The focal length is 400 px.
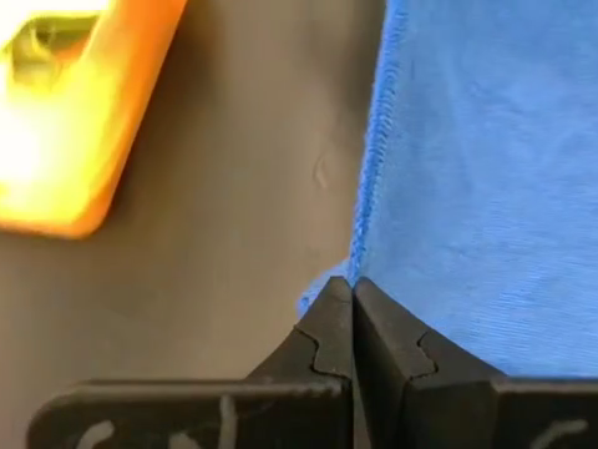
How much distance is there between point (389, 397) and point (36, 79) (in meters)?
0.252

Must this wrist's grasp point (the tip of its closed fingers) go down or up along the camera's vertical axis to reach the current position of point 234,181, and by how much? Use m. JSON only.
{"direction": "up", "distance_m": 0.047}

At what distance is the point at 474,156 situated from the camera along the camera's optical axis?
215 millimetres

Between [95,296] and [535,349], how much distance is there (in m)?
0.236

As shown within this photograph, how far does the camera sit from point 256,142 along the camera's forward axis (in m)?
0.257

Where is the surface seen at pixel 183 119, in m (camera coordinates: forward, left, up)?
(0.272, 0.077, 0.070)

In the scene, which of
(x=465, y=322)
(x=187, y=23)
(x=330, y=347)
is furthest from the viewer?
(x=187, y=23)

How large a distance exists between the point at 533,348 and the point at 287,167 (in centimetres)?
16.3

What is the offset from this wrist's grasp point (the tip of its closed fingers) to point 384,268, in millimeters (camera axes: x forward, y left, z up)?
(95, -30, -2)

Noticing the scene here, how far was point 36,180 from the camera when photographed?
22.2 centimetres

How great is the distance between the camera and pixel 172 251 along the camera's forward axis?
238 mm

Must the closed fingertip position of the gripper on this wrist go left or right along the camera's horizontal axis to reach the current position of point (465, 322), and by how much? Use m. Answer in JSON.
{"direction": "right", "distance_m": 0.066}

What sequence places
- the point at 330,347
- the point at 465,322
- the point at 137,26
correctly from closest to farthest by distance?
the point at 330,347
the point at 465,322
the point at 137,26

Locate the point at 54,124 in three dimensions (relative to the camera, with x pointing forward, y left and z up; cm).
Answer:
(22.2, 13.3, 5.4)

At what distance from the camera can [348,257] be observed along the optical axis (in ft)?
0.720

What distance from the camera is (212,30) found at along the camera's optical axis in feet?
0.976

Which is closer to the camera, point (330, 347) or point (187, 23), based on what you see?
point (330, 347)

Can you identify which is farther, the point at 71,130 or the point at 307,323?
the point at 71,130

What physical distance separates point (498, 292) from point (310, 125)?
5.74 inches

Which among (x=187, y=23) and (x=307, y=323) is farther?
(x=187, y=23)

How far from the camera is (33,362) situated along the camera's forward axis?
8.89 inches

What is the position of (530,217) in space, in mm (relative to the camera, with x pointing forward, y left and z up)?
(203, -119, 4)

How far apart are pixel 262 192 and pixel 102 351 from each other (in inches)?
4.91

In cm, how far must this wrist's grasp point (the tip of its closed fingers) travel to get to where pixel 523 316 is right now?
12.8

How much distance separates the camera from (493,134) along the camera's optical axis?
8.52 inches

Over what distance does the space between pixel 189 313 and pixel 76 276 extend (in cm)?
7.7

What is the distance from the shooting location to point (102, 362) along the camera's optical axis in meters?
0.220
